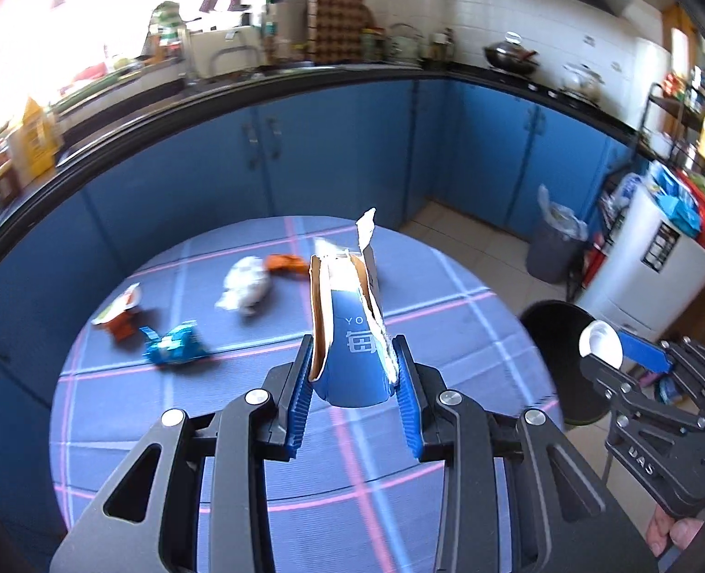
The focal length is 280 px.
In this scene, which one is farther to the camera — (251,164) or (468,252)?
(468,252)

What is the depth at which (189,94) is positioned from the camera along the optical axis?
643 mm

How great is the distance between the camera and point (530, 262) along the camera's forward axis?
1194 millimetres

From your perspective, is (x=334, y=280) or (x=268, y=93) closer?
(x=334, y=280)

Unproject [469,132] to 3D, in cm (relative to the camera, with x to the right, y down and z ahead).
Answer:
(58.4, -76.2, 117.7)

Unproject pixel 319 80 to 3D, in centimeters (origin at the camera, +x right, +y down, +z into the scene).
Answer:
(-8.2, -50.8, 56.3)

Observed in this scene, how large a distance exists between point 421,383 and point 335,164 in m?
0.794

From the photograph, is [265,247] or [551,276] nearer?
[265,247]

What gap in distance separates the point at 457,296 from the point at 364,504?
23.5 centimetres

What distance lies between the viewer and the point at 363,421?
0.217 meters

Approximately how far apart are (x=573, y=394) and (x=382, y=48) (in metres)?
1.762

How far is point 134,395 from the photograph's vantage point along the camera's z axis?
0.704 feet

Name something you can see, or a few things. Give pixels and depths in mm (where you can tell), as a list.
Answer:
- blue wrapper (176, 348): 228 mm
- round table (447, 314): 292 mm
- orange scrap (286, 264): 316 mm
- lid (601, 344)
- crumpled white tissue (245, 289): 283 mm
- torn blue carton (348, 337): 106 mm

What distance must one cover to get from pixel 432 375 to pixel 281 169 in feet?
2.128

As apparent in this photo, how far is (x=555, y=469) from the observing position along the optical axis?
0.048 metres

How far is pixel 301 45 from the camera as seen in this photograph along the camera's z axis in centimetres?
85.6

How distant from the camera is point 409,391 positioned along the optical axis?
8.2 cm

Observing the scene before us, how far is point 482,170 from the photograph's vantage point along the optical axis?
1262mm
